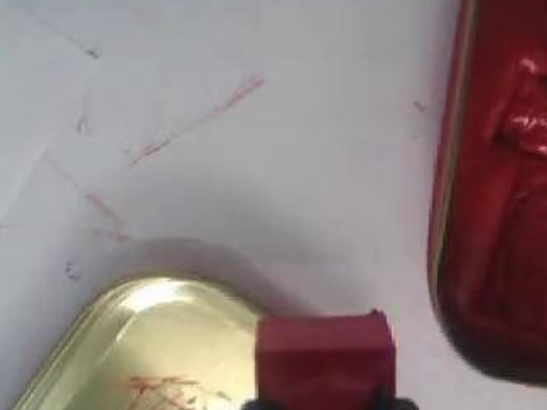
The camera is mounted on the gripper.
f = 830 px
> Estimate how far from the lens the surface at [454, 201] is. Report lengths in m. A rough figure will do.
0.19 meters.
> How distant is the surface at [169, 280] from the surface at [27, 120]? Report lengths in m. A rough figure will do.
0.05 meters.
> Say the depth of the surface at [125, 361]. Report lengths in m. A rough figure will do.
0.21 meters.
> i need the depth for the surface at [169, 280]
Report lengths in m. A rough figure will do.
0.20 meters.
> Please report the distance between the lens and the surface at [311, 201]. Report lengths in m. A rough figure will do.
0.20 meters.
> What's the z-distance of the surface at [465, 48] from the camera? Report lengths in m. A rough figure will do.
0.18 meters.
> What is the distance between the camera and the surface at [449, 230]? Report lengths in m. A rough figure will do.
0.19 meters.
